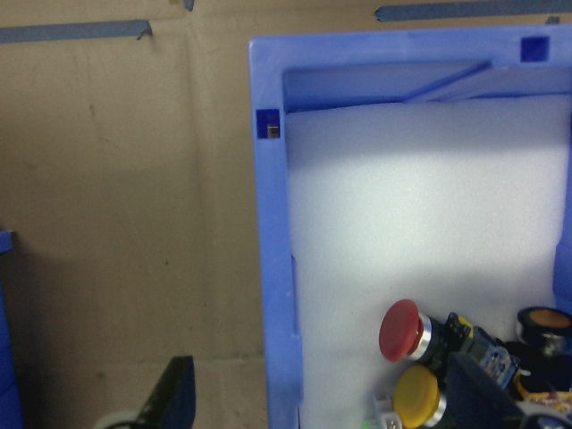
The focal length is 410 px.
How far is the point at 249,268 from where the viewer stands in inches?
11.11

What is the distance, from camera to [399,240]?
26.3 cm

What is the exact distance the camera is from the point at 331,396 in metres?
0.283

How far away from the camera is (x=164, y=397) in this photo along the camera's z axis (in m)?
0.117

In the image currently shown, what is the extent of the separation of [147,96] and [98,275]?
12.5cm

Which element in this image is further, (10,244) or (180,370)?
(10,244)

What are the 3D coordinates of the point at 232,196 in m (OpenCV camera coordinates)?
(-0.038, -0.012, 0.274)

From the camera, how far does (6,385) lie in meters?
0.285

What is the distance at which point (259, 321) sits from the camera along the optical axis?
0.947ft

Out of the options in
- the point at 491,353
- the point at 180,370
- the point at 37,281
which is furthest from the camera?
the point at 37,281

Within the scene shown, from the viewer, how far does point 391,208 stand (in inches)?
10.24

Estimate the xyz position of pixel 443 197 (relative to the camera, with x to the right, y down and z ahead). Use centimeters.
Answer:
(9.7, -1.1, 26.0)

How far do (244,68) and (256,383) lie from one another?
217 millimetres

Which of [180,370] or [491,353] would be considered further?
[491,353]

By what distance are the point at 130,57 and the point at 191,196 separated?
0.095 meters

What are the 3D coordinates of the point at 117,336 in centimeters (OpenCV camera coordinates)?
(-12.1, 8.6, 29.1)

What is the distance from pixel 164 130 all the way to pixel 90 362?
0.173m

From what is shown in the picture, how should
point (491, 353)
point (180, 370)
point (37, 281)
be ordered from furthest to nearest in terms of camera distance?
point (37, 281) > point (491, 353) > point (180, 370)

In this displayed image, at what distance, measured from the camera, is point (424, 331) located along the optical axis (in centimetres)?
23.9

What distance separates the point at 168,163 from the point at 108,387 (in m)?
0.169

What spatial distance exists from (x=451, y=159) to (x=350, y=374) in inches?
6.14

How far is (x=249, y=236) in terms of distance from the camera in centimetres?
27.9

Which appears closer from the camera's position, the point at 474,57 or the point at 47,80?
the point at 474,57
